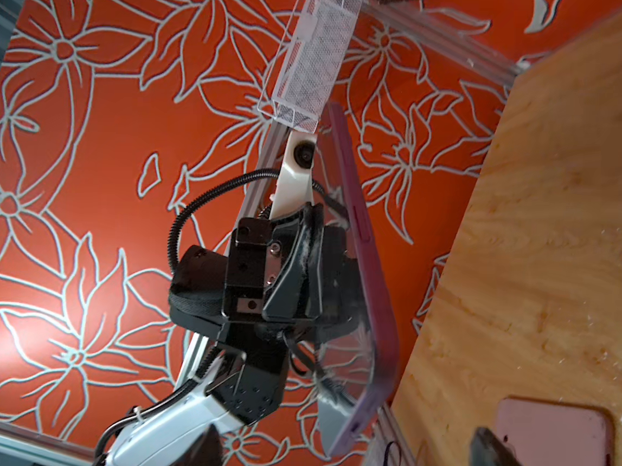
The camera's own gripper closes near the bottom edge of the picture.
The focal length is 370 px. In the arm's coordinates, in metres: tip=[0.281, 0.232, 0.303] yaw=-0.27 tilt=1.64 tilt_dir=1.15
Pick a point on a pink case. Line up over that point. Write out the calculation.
Pink case: pixel (558, 440)
Spot straight below the gripper: right of the image
Offset right in the image ≈ -0.102 m
Offset up in the image ≈ 0.210 m
Image right, in the arm's axes = (cos(yaw), sin(yaw)) = (cos(-0.27), sin(-0.27)) = (0.964, -0.267)
Image up, in the arm's axes = (-sin(yaw), cos(yaw)) = (0.267, 0.964)
Move = offset right × image right + offset up × image up = -0.102 × (0.964, -0.267) + 0.210 × (0.267, 0.964) = (-0.042, 0.230) m
Goal = tip + move = (0.281, 0.232) + (-0.042, 0.230) = (0.239, 0.462) m
Distance to move = √((-0.042)² + 0.230²) = 0.234 m
Lined up to begin with (within 0.02 m)? 0.234 ≥ 0.02, so no
